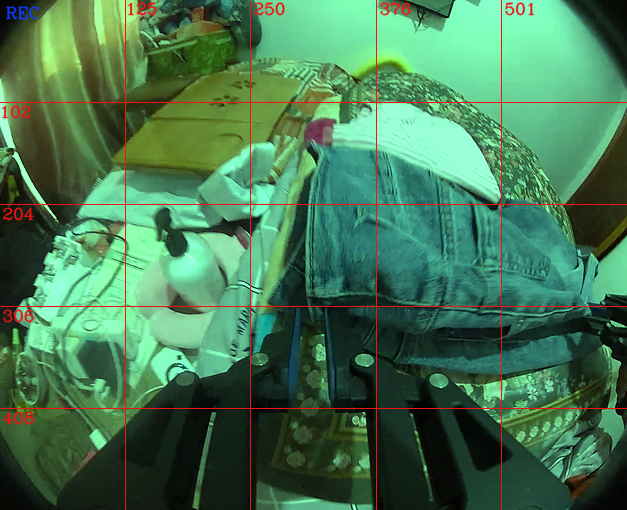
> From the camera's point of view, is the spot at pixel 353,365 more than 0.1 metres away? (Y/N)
N
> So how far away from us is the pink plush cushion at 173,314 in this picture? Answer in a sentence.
Measured from the camera, the pink plush cushion at 173,314 is 0.304 metres away.
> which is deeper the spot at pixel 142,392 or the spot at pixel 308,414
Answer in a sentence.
In this photo, of the spot at pixel 142,392 and the spot at pixel 308,414, the more distant one is the spot at pixel 142,392.
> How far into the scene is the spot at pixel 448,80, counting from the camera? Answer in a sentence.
The depth at the spot at pixel 448,80 is 1.094 metres.
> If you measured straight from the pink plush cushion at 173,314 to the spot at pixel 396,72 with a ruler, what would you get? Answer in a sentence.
Measured point to point, the pink plush cushion at 173,314 and the spot at pixel 396,72 are 0.994 metres apart.
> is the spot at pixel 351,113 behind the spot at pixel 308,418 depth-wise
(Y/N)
Y
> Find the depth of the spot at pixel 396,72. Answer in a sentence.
The spot at pixel 396,72 is at a depth of 0.674 metres.
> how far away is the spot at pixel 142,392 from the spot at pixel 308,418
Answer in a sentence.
A straight line from the spot at pixel 308,418 to the spot at pixel 142,392 would be 0.306 metres long.
